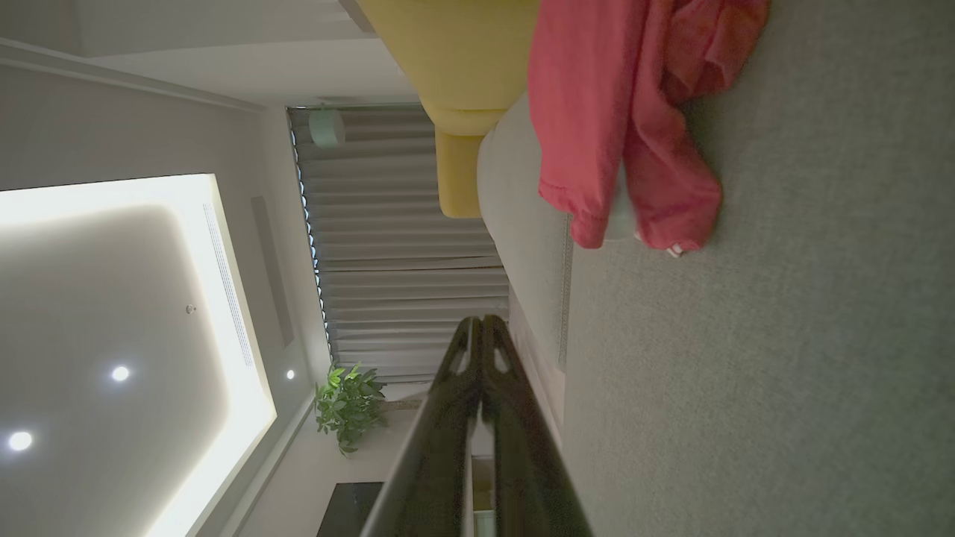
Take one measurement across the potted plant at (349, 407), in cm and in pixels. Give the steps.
Real span ≈ 71.3 cm
Edge pixels: (347, 374), (353, 452)
Span in pixels = √((353 - 347)² + (452 - 374)²) = 78 px
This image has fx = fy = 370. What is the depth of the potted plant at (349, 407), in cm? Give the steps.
Distance from the camera = focal length · real span / span in pixels = 370 · 71.3 / 78 = 338.2 cm
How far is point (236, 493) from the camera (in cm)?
282.4
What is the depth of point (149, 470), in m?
2.196
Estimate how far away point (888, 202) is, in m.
0.096
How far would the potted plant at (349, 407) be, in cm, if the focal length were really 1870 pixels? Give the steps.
Distance from the camera = focal length · real span / span in pixels = 1870 · 71.3 / 78 = 1709.4 cm
